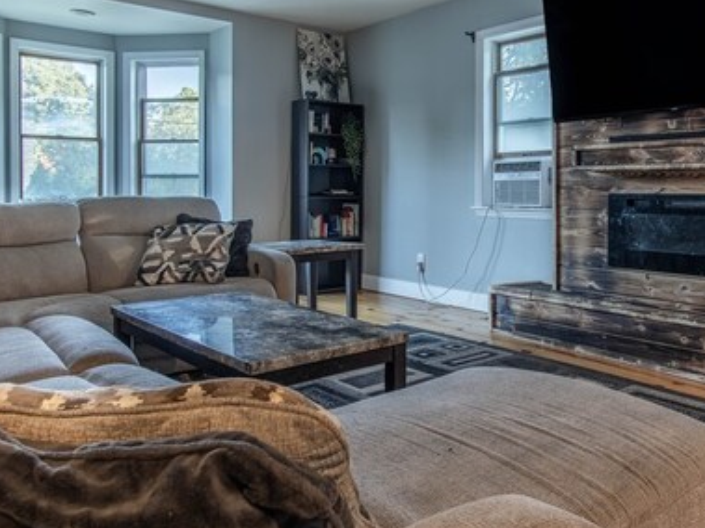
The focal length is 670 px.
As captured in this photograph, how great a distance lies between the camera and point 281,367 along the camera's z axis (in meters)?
2.06

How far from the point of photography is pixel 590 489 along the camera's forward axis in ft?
3.63

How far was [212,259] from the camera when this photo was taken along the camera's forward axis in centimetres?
385

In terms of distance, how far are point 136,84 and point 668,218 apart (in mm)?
4901

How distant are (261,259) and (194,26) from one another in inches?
119

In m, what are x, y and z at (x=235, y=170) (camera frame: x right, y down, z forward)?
(-1.00, -0.82, 6.02)

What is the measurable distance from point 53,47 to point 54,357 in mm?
4645

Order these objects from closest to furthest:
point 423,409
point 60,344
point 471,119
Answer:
point 423,409
point 60,344
point 471,119

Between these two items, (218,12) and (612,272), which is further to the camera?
(218,12)

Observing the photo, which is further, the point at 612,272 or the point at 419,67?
the point at 419,67

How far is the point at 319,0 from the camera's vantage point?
550 cm

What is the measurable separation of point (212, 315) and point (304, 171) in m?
3.53

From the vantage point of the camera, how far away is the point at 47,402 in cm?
77

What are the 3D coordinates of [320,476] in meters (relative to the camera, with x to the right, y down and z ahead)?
(-0.03, 0.21, 0.68)

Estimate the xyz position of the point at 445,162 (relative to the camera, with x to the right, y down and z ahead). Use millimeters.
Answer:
(777, -840, 5501)

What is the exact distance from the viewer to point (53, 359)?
2256 mm

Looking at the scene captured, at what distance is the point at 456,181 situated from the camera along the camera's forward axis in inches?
213

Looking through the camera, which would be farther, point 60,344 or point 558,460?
point 60,344

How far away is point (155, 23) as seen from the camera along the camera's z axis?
19.5 ft

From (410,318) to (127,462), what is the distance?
435 centimetres

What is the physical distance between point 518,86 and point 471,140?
0.59 meters

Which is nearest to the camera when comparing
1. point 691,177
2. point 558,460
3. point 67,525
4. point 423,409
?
point 67,525

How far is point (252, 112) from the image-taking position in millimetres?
6062
